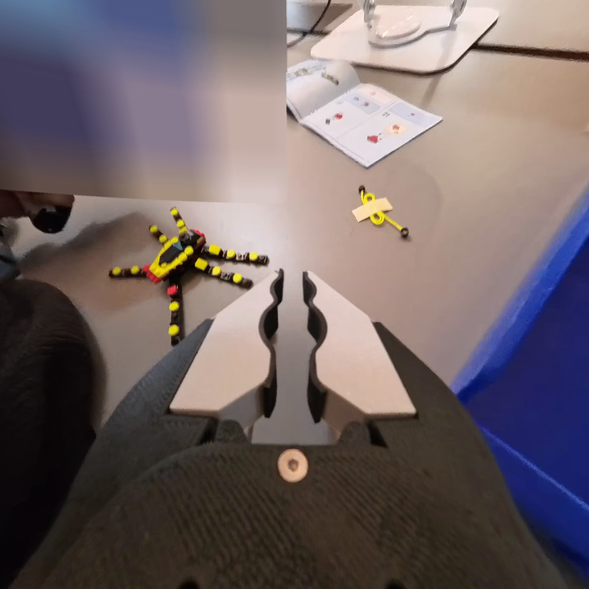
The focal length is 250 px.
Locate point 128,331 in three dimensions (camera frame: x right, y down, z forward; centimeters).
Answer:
(-15.4, 3.4, 22.9)

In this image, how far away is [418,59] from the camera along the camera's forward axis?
0.33 m

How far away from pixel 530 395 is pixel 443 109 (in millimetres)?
300

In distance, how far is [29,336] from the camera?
0.19 metres

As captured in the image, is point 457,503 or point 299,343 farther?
point 299,343

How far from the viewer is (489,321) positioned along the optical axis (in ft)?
0.56

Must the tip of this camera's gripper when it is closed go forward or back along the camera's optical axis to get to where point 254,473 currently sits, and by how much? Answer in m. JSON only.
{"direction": "back", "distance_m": 0.104}

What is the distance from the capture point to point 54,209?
269 millimetres

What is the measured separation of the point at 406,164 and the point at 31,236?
0.48m

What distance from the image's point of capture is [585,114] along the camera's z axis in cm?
23.2

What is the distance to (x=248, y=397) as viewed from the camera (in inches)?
2.65

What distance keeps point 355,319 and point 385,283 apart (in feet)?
0.38

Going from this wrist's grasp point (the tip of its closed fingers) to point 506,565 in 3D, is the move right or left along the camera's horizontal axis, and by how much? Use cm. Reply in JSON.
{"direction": "right", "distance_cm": 3.3}

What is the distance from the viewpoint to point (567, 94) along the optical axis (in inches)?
9.75

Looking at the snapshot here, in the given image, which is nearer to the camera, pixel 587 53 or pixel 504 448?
pixel 504 448

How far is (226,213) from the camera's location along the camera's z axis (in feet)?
0.90

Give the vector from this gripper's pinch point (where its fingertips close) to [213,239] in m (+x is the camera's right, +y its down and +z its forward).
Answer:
(-0.086, -0.044, 0.109)

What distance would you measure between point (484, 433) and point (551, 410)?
0.251 ft

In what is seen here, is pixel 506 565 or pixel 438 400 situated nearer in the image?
pixel 506 565

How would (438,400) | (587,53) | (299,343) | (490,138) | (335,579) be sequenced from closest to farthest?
(335,579) → (438,400) → (299,343) → (490,138) → (587,53)

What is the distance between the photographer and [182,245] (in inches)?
9.54

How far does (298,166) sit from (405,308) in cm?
20.4

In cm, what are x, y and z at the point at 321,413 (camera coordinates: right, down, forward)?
(0.8, 3.7, 7.7)

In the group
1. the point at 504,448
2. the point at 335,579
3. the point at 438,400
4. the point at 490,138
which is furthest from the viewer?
the point at 490,138

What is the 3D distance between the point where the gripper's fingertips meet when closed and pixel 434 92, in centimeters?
31.4

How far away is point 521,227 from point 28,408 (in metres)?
0.39

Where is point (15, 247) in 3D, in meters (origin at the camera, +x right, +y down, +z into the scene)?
(-0.375, -0.064, 0.332)
